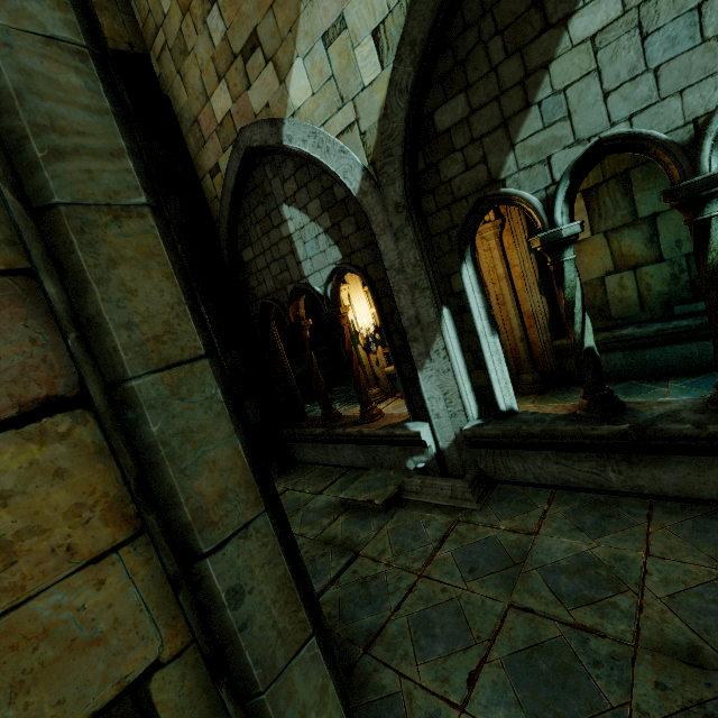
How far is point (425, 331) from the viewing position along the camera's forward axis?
4.42m

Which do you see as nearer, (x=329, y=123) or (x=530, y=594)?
(x=530, y=594)

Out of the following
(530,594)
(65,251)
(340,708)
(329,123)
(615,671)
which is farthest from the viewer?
(329,123)

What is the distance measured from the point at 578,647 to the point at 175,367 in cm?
301

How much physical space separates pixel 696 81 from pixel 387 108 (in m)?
2.57

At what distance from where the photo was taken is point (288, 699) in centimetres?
205

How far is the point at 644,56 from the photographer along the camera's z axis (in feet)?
8.70

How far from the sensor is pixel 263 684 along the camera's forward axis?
6.44 feet

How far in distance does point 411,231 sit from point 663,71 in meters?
2.30

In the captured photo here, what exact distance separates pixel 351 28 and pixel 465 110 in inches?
66.1

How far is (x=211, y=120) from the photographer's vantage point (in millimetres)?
5879

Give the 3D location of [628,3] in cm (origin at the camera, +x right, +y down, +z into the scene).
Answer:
(196, -258, 261)

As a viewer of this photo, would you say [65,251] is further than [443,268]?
No

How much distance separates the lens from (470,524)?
3.76 metres

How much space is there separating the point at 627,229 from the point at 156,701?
7707mm

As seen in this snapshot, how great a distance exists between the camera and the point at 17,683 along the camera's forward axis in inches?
56.0

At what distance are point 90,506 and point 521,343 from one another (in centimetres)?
664

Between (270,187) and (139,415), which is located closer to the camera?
(139,415)

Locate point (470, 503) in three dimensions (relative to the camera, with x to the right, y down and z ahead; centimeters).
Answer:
(124, 160, 399)

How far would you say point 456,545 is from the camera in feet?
11.6

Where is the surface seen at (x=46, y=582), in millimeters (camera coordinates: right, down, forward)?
(-1325, 949, 1522)

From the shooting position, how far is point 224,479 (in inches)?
77.7

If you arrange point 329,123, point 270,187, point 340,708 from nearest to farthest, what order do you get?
point 340,708, point 329,123, point 270,187
